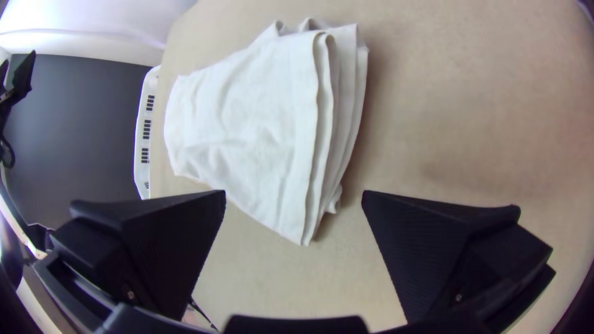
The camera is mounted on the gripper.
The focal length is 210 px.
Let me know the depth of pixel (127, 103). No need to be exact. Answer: Roughly 116 centimetres from the viewpoint.
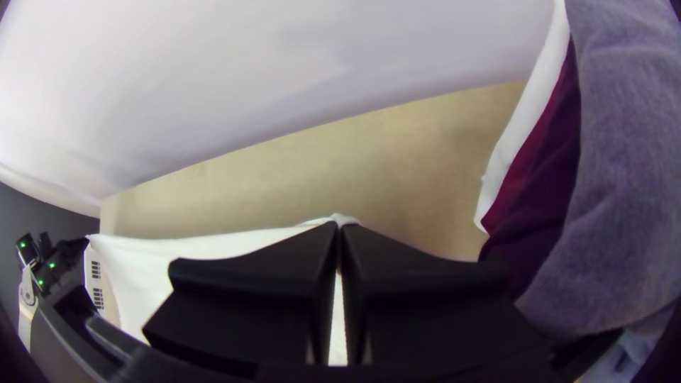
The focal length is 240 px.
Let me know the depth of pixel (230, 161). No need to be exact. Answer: Roughly 26 centimetres from the viewpoint.
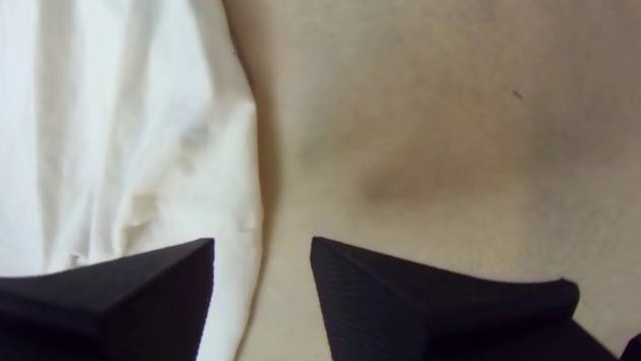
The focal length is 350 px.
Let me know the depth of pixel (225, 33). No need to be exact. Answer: Roughly 13 centimetres from the viewpoint.
